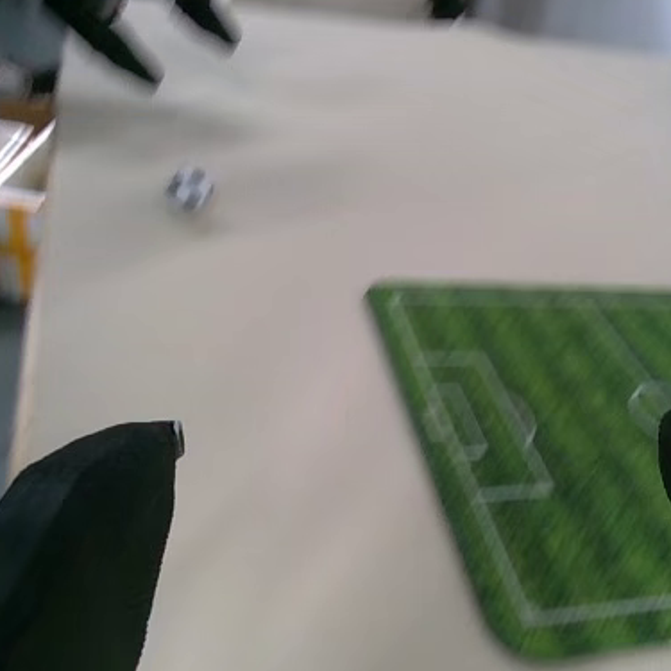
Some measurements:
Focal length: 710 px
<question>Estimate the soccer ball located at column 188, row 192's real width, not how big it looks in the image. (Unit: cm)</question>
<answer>roughly 2.4 centimetres</answer>
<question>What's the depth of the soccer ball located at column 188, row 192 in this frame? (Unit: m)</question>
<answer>The depth is 0.372 metres.</answer>
